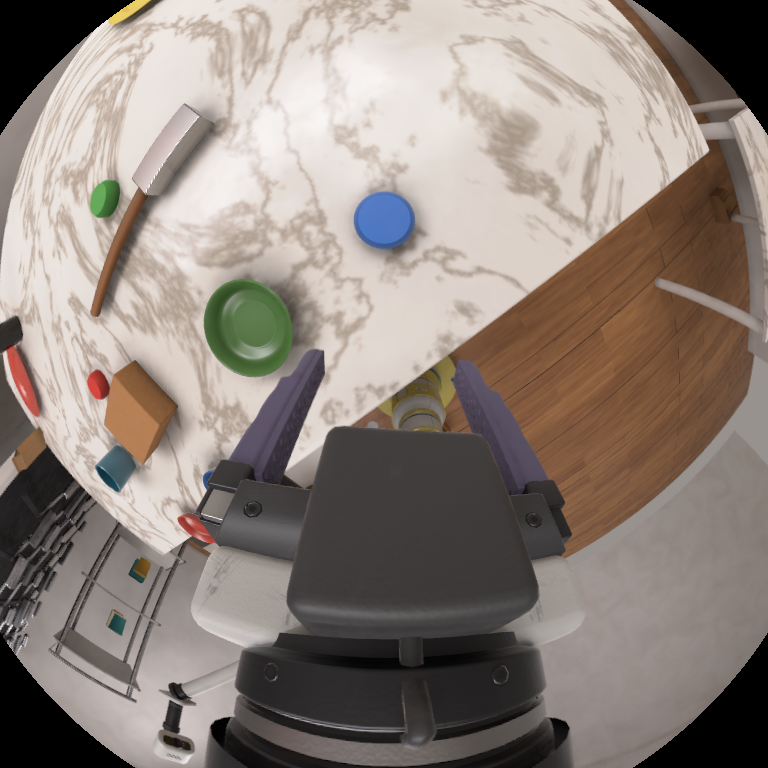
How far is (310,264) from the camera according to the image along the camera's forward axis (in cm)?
23.5

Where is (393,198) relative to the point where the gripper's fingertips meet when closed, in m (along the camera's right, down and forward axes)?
(0.004, -0.139, 0.020)

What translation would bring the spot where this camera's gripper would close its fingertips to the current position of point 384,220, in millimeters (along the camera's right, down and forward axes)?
(-4, -122, 29)

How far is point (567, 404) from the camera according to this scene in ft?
4.528

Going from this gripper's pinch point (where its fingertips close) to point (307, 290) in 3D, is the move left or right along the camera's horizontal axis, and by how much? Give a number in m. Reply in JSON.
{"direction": "left", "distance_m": 0.077}

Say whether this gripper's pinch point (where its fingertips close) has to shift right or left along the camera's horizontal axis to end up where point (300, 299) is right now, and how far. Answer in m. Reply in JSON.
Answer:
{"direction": "left", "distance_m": 0.085}

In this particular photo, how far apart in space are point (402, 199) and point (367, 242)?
48 millimetres

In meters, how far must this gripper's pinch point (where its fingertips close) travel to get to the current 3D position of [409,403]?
0.828

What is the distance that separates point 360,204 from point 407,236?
4.8cm

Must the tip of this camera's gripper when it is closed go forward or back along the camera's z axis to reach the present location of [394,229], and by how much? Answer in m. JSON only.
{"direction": "forward", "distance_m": 0.033}

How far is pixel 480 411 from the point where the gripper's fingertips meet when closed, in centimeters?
6.7

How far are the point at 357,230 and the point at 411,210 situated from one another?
0.158 ft

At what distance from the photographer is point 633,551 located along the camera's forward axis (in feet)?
7.202

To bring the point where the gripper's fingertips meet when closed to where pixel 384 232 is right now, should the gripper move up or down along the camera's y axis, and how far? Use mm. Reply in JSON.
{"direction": "up", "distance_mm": 113}

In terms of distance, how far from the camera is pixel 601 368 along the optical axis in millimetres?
1262

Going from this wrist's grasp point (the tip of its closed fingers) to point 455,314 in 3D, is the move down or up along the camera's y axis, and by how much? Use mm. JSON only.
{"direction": "up", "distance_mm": 57}

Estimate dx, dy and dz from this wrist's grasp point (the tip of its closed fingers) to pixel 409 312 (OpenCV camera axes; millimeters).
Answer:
(20, -58, 89)

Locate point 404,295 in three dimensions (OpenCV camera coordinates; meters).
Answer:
(0.019, -0.083, 0.249)

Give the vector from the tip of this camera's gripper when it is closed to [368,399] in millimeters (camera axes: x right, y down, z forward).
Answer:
(-21, 28, 136)

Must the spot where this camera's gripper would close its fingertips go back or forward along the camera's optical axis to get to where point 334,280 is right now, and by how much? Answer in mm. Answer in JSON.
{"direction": "forward", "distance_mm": 74}
